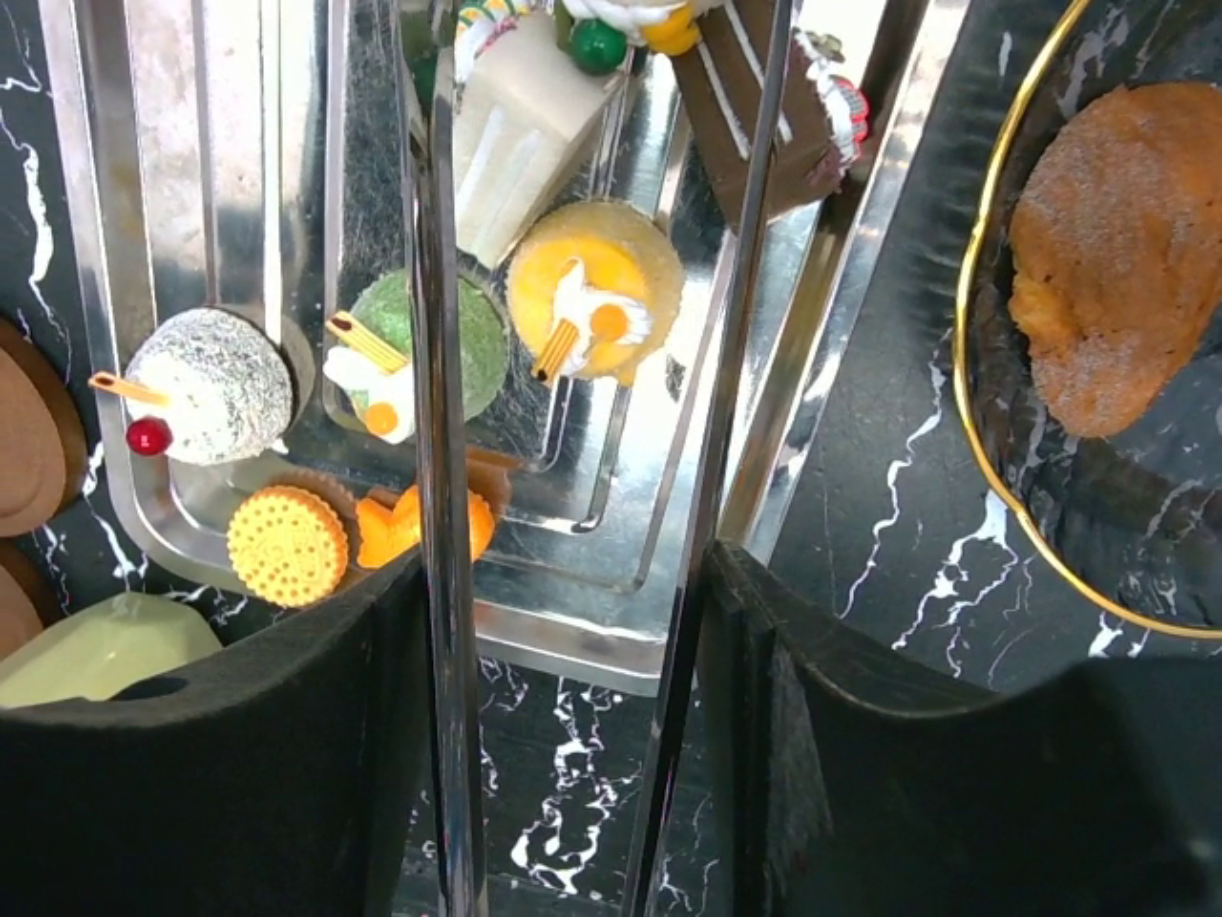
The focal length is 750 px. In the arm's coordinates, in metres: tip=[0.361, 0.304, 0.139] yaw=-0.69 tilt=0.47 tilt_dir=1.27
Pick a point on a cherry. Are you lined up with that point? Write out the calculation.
Cherry: at (149, 438)
Where the gripper would land: (646, 366)
Gap right in the picture: about -0.161 m
Gap up in the picture: about -0.023 m
Picture right, in the arm's axes = (cos(yaw), sin(yaw)) = (cos(-0.69), sin(-0.69)) = (0.771, -0.637)
Picture up, in the arm's axes = (-sin(yaw), cos(yaw)) = (0.637, 0.771)
Move = gap right * picture right + gap up * picture up = -0.161 * (0.771, -0.637) + (-0.023) * (0.637, 0.771) = (-0.139, 0.085) m
Goal = tip + move = (0.361, 0.304) + (-0.139, 0.085) = (0.222, 0.389) m
Length of the move = sqrt((-0.139)^2 + 0.085^2) = 0.163 m
Lined up (within 0.02 m)? 0.163 >= 0.02, so no
